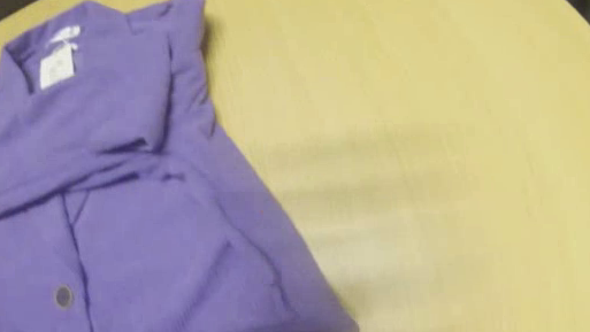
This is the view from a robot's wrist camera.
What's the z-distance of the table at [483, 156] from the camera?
27.7 cm
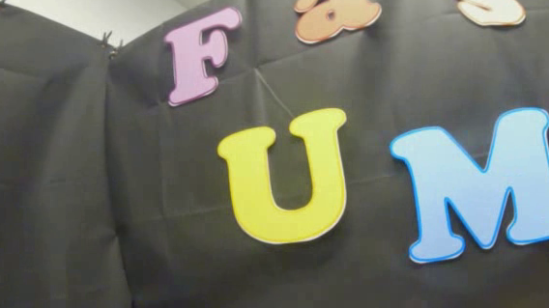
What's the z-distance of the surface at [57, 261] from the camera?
79.8 cm
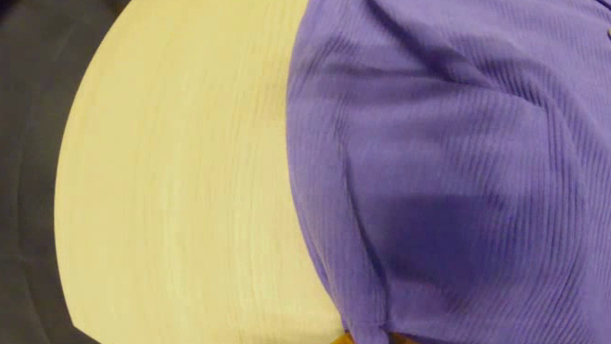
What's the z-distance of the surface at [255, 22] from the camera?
19.5 cm
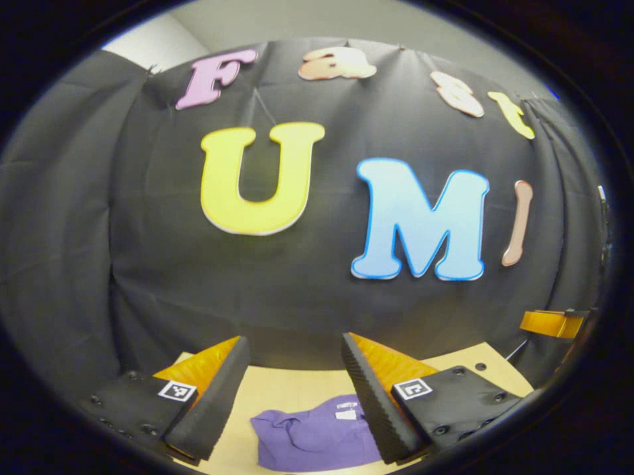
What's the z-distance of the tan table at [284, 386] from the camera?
46.8 cm
